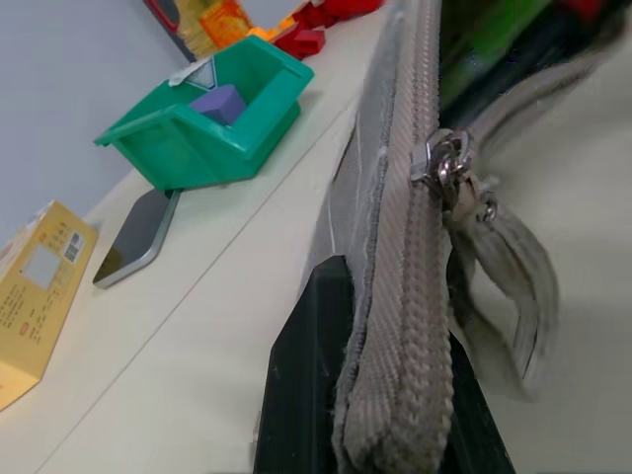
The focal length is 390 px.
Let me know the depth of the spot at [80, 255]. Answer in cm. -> Depth: 40.7 centimetres.
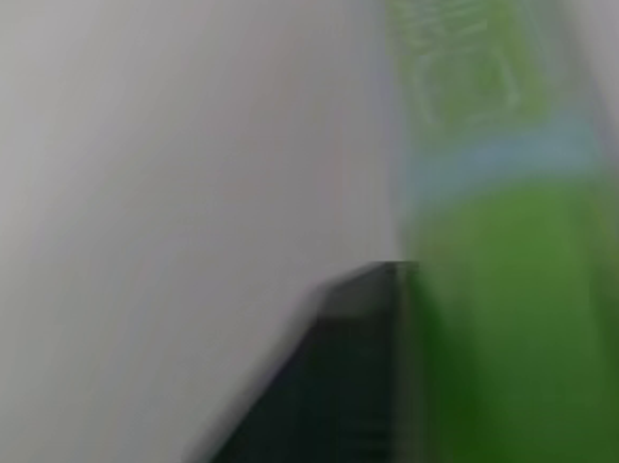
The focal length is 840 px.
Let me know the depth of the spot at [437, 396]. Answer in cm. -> Depth: 8.6 centimetres.
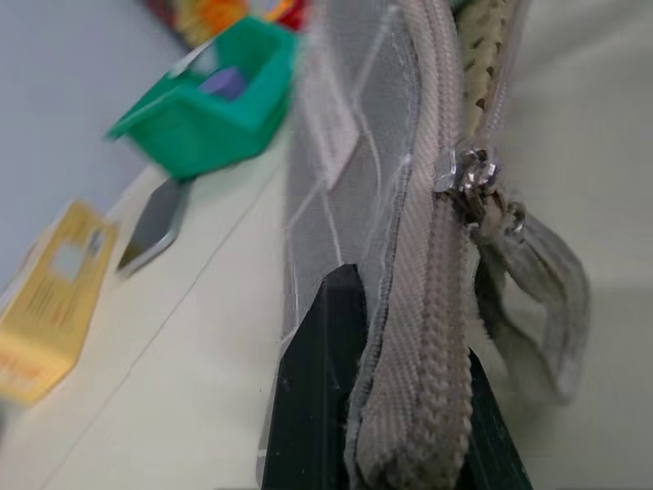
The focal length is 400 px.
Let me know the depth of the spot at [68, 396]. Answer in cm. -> Depth: 29.3 centimetres.
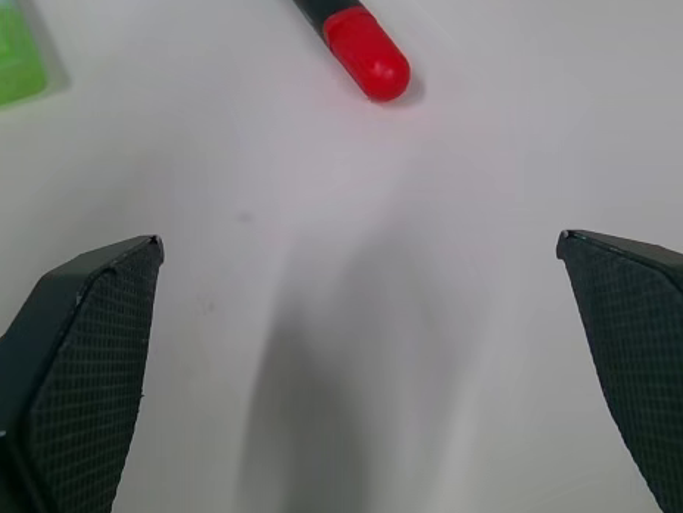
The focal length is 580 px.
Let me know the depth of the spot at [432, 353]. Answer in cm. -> Depth: 13.5 centimetres.
